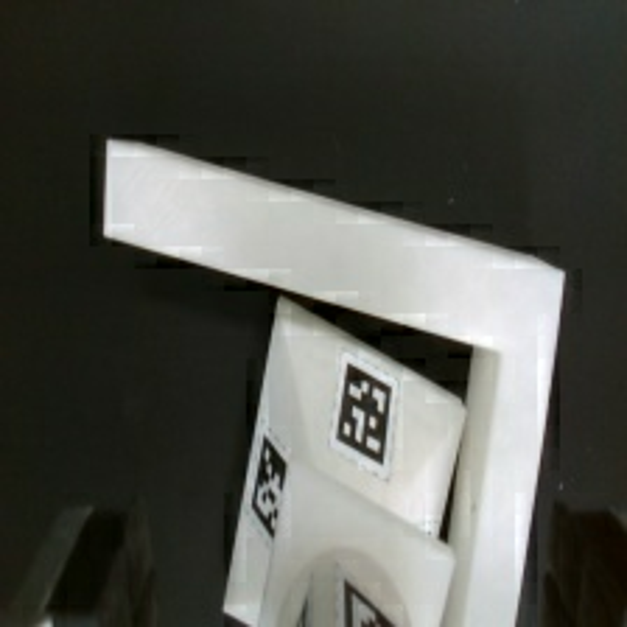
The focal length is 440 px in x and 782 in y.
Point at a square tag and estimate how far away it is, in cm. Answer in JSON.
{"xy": [368, 401], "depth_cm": 17.5}
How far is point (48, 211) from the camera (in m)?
0.19
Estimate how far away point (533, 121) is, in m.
0.18
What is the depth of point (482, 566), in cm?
17.4
